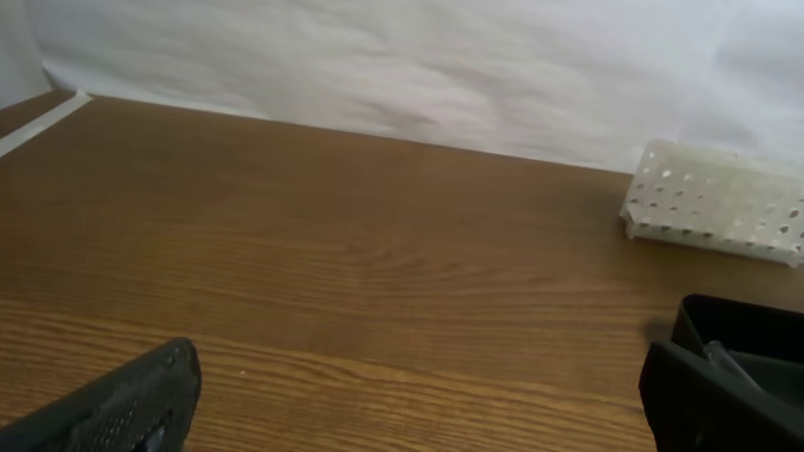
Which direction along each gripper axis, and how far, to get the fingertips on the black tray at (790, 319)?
26.6 cm to the right; 15.5 cm down; 20.7 cm forward
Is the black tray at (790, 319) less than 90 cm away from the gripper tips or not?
yep
